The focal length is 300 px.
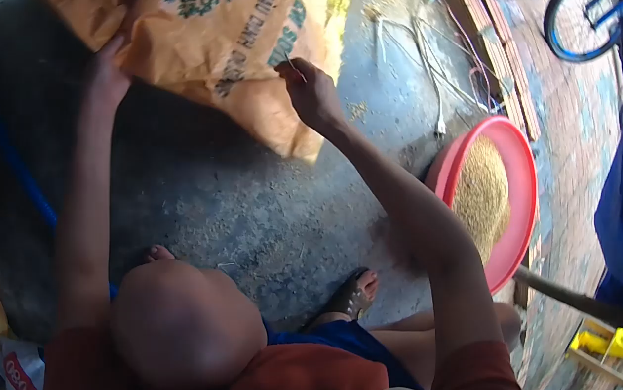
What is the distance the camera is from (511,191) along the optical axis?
789 mm

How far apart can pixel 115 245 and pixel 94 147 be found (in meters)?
0.200

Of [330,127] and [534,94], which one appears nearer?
[330,127]

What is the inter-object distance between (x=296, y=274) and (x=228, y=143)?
0.299 metres

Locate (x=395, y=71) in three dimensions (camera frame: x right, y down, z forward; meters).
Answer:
(0.205, -0.281, 0.653)

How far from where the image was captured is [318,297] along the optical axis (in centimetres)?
64.7

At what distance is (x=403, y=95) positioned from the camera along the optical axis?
67.0 cm

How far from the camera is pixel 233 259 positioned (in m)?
0.561

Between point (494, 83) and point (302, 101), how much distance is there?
26.50 inches

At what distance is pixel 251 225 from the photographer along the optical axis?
56.7 centimetres

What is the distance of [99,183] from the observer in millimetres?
299

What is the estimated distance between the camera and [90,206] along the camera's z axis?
0.283m

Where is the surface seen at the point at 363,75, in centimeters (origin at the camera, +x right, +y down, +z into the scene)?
(12.0, -25.5, 62.2)

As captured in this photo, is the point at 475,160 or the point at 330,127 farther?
the point at 475,160

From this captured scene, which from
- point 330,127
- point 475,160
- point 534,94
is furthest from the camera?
point 534,94

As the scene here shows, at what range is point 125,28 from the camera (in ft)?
0.976

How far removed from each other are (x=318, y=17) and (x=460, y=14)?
0.469m

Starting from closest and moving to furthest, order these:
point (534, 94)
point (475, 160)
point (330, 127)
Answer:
point (330, 127)
point (475, 160)
point (534, 94)

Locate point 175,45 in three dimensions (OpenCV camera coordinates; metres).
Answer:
(-0.183, -0.203, 0.348)

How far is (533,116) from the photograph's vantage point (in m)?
0.803

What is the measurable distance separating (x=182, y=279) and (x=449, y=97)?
31.06 inches

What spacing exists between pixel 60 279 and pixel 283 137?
398 mm
